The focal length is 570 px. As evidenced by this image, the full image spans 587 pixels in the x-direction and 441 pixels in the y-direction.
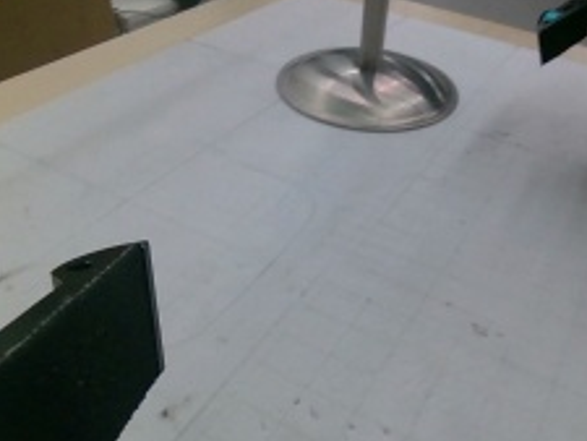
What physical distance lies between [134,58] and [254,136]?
0.649 ft

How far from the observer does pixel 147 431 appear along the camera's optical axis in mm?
230

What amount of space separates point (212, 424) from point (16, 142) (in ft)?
0.83

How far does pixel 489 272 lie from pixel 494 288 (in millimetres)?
12

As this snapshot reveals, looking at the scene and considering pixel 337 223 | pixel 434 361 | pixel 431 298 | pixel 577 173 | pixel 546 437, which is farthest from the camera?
pixel 577 173

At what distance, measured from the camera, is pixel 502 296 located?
0.29 metres

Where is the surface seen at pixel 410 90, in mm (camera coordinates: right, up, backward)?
(97, 107, -457)

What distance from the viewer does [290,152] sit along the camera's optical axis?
1.281 feet

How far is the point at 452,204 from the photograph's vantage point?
1.139ft

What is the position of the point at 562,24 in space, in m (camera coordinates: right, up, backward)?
(0.163, 0.119, -0.326)

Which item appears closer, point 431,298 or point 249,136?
point 431,298

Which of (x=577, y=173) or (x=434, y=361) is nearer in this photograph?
(x=434, y=361)

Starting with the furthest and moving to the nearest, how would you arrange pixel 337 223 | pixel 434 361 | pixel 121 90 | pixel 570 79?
pixel 570 79 > pixel 121 90 > pixel 337 223 > pixel 434 361

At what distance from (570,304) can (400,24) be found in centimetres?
39.3

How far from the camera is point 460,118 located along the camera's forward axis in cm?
43.3

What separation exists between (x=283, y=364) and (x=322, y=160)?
0.17m

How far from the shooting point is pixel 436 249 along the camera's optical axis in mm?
314

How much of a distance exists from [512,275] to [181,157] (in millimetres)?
221

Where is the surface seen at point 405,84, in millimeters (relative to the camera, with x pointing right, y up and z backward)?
(93, 112, -462)

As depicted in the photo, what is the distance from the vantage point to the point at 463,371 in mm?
249

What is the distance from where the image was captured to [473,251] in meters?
0.31

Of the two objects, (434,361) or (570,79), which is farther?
(570,79)

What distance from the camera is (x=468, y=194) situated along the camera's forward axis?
0.36 meters
